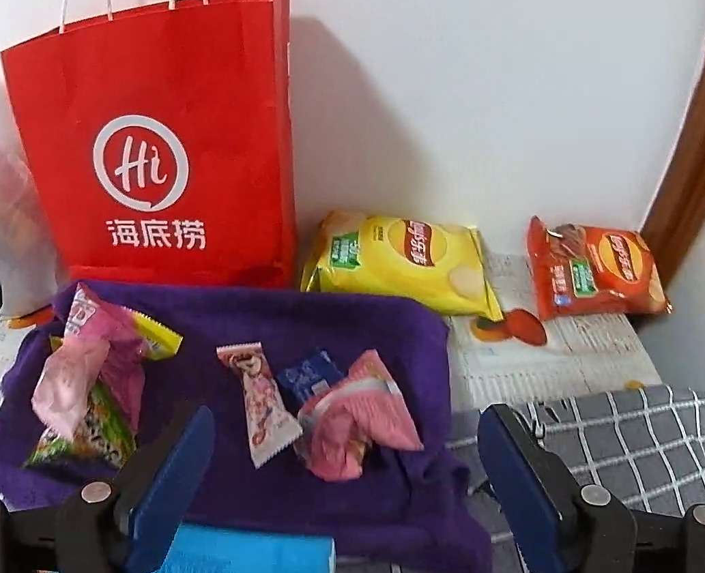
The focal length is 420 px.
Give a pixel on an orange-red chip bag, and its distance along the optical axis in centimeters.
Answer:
(594, 270), 41.0 centimeters

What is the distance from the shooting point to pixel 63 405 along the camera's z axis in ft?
0.698

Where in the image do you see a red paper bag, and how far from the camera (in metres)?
[160,140], 0.271 metres

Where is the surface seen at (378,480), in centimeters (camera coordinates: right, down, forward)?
(1.8, 12.8, 25.8)

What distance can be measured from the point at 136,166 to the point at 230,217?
0.284 ft

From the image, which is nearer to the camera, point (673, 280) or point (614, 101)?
point (614, 101)

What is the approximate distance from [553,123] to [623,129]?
9.7cm

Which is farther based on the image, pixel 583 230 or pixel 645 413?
pixel 583 230

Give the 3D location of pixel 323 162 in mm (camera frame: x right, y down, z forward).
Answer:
(-28, -124, 407)

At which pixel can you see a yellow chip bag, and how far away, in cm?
[398, 259], 39.0 cm

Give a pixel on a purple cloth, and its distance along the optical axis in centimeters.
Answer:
(338, 325), 35.4 centimeters

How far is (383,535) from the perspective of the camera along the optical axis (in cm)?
20.6

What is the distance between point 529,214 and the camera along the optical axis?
0.458m

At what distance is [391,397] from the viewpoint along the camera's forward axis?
0.264 m

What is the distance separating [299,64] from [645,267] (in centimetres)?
43.7

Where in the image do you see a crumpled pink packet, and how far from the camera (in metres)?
(357, 419), 0.247 metres

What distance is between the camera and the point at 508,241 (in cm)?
48.1

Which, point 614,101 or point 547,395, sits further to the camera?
point 614,101

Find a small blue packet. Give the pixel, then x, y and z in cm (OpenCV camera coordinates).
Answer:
(310, 372), at (-3.2, 6.4, 31.1)

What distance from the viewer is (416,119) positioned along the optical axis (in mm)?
381

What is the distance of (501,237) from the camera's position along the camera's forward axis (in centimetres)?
47.7

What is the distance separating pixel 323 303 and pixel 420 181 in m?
0.171

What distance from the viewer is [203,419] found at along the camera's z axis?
0.322ft
